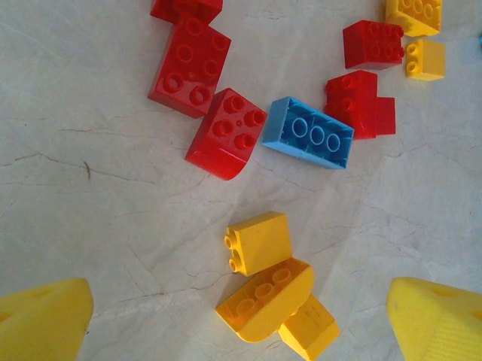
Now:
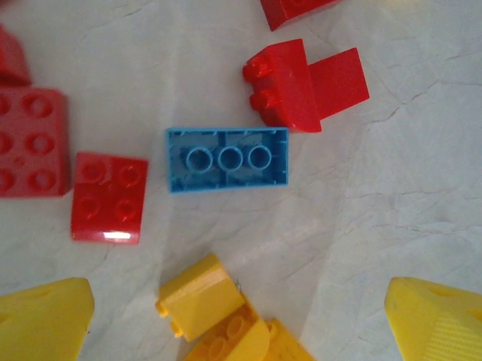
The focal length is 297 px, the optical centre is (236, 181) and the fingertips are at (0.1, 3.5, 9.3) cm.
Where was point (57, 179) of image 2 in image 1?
[208, 100]
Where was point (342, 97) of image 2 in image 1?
[382, 126]
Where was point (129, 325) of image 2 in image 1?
[195, 251]
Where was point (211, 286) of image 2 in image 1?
[275, 232]
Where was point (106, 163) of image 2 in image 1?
[244, 102]
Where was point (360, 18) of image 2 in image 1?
[393, 84]
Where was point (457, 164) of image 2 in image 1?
[429, 208]
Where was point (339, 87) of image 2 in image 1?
[382, 119]
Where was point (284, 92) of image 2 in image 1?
[361, 104]
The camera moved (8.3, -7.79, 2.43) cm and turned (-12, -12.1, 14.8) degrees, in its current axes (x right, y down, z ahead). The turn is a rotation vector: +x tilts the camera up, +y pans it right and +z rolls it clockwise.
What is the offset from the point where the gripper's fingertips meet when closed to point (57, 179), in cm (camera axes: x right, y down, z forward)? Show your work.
In image 1: (208, 100)
Lens distortion: small
With the camera's turn undone = (208, 100) rotated by (12, 12.1, -14.8) degrees = (241, 32)
Parallax in x = 241 - 57 = 184 px
Pixels from centre = 241 - 236 = 5 px
Depth = (focal length * move right - pixels from centre * move ahead) / parallax = (297 * 8.3 - 5 * 2.43) / 184 = (2465.1 - 12.15) / 184 = 2452.95 / 184 = 13.3 cm
Right of the camera = (x - centre x) * depth / focal length = (57 - 236) * 13.3 / 297 = -8.0 cm
Down from the camera = (y - centre y) * depth / focal length = (179 - 181) * 13.3 / 297 = -0.1 cm
Offset = (right, down, depth) - fingertips = (-8.0, -0.1, 13.3) - (0.1, 3.5, 9.3) = (-8.1, -3.6, 4.0) cm
Between the fingers? no
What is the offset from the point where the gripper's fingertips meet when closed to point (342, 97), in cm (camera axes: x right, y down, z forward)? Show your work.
In image 1: (382, 126)
Lens distortion: small
With the camera's turn undone = (382, 126) rotated by (12, 12.1, -14.8) degrees = (454, -9)
Parallax in x = 454 - 342 = 112 px
Pixels from centre = 454 - 236 = 218 px
Depth = (focal length * move right - pixels from centre * move ahead) / parallax = (297 * 8.3 - 218 * 2.43) / 112 = (2465.1 - 529.74) / 112 = 1935.36 / 112 = 17.3 cm
Right of the camera = (x - centre x) * depth / focal length = (342 - 236) * 17.3 / 297 = 6.2 cm
Down from the camera = (y - centre y) * depth / focal length = (97 - 181) * 17.3 / 297 = -4.9 cm
Offset = (right, down, depth) - fingertips = (6.2, -4.9, 17.3) - (0.1, 3.5, 9.3) = (6.1, -8.4, 8.0) cm
Between the fingers? no
